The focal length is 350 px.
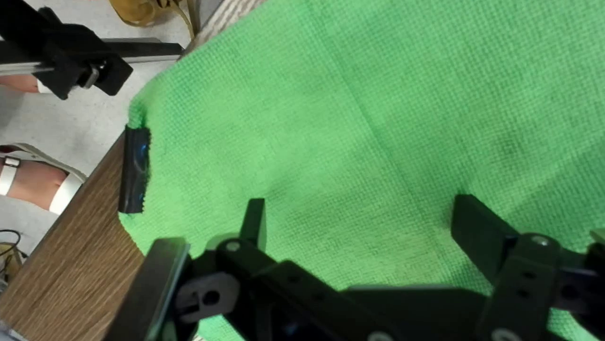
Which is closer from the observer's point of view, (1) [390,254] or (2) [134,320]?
(2) [134,320]

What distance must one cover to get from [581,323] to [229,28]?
0.559ft

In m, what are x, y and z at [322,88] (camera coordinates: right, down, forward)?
(0.008, -0.037, 0.153)

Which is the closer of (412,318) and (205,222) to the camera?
(412,318)

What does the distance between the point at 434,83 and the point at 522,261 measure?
7.9 cm

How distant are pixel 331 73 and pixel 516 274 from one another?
0.333ft

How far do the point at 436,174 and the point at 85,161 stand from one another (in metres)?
1.12

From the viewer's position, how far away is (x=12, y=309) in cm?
24.1

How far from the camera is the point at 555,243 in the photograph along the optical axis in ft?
0.38

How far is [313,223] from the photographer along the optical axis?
0.18 m

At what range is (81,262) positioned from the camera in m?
0.21

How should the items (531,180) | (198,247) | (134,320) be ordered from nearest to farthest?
(134,320) < (531,180) < (198,247)

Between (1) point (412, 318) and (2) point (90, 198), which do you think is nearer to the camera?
(1) point (412, 318)

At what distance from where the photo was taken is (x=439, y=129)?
5.94 inches

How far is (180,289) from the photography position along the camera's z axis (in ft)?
0.33

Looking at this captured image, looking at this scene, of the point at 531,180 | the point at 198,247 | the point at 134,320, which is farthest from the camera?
the point at 198,247

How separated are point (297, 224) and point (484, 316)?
4.40 inches

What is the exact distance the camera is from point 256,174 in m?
0.17

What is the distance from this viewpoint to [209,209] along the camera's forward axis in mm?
184

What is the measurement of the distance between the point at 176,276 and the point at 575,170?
0.16 metres

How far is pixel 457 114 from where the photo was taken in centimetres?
14.8

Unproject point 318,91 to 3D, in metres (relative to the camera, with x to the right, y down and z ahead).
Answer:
(0.006, -0.036, 0.154)

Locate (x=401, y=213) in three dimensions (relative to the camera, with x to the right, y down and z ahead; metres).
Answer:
(0.046, 0.020, 0.166)
